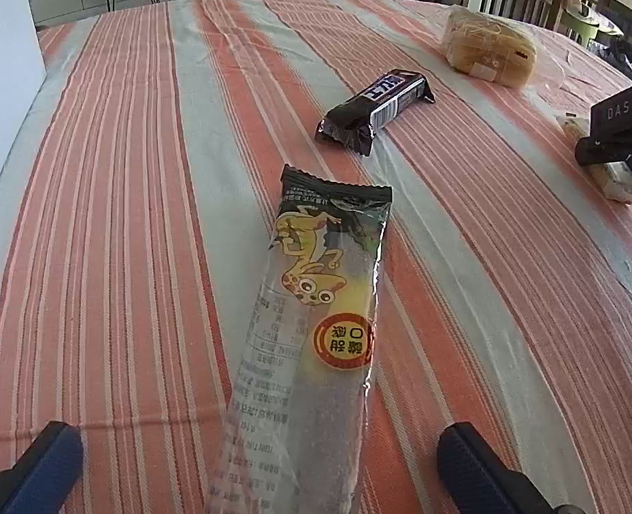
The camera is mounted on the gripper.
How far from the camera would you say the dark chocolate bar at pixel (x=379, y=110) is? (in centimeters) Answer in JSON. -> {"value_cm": 20.7}
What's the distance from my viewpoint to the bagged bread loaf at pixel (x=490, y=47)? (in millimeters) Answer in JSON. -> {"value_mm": 287}
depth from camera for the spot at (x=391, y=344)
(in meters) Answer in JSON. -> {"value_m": 0.134}
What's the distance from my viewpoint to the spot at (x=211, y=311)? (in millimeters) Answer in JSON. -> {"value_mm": 135}
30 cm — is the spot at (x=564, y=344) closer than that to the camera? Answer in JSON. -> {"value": true}
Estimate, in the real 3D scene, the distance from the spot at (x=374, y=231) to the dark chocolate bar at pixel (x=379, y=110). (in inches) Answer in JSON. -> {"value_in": 3.6}
